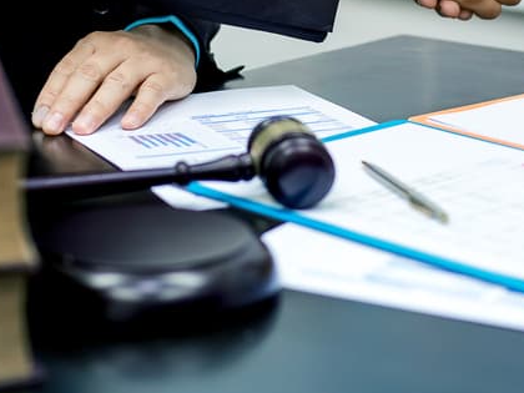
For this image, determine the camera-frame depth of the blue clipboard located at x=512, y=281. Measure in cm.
around 106.2 cm

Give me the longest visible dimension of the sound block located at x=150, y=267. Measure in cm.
around 12.8 cm

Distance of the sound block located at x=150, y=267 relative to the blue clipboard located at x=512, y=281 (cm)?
around 20.6 cm

